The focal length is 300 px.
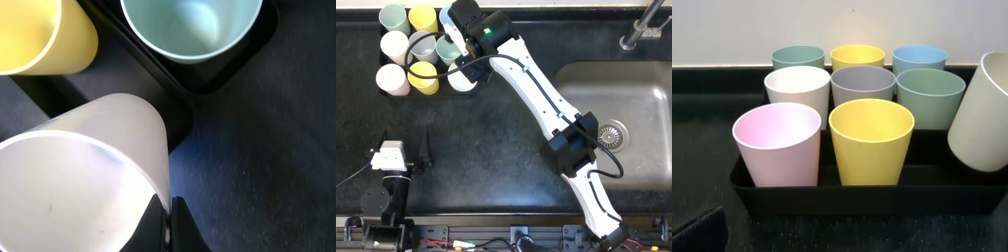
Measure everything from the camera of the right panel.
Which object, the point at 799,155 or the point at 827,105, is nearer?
the point at 799,155

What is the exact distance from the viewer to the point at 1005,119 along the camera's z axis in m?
0.207

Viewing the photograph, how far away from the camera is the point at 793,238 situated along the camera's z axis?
0.260 m

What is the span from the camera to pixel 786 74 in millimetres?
359

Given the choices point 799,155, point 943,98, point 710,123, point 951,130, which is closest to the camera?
point 799,155

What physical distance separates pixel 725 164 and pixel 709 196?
52 mm

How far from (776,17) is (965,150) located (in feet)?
1.099

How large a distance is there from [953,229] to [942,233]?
12 mm

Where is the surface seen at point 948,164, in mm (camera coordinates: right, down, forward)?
(125, 44, 333)

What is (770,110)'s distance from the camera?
288 mm

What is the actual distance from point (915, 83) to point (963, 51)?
15.4 cm

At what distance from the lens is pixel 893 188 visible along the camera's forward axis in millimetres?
251

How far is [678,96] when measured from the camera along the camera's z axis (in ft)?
1.649

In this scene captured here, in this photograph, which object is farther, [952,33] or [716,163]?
[952,33]

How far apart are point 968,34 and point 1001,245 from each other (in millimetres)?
319

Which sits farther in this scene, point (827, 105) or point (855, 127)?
point (827, 105)

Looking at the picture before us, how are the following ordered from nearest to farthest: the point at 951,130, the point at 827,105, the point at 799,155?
the point at 799,155 < the point at 951,130 < the point at 827,105

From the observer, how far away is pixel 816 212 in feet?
0.893

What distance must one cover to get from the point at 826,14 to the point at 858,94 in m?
0.188

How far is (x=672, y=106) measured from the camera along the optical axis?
0.473 m

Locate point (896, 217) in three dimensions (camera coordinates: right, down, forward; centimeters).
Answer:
(5.4, 8.7, 27.6)

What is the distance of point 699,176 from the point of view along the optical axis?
1.098 feet

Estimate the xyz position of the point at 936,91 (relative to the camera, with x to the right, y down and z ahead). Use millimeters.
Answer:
(117, -42, 357)
